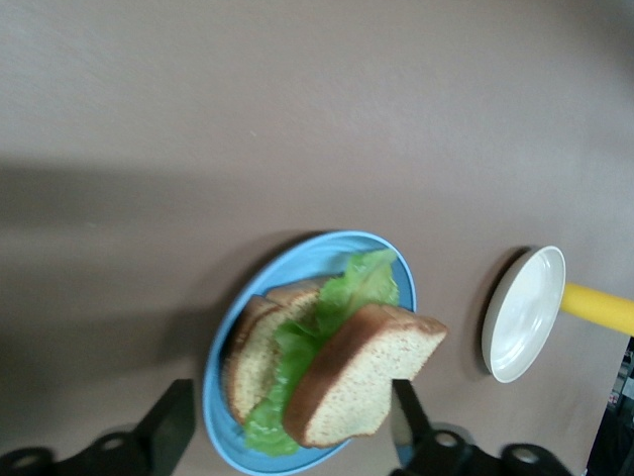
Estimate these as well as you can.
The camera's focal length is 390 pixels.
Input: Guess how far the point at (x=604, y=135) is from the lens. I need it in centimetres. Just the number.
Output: 58.6
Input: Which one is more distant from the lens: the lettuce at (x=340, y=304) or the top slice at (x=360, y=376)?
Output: lettuce
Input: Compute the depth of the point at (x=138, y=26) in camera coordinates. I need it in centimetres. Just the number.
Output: 18.6
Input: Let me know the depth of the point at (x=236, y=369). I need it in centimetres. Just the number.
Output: 25.0
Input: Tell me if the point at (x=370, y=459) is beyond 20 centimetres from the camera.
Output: yes
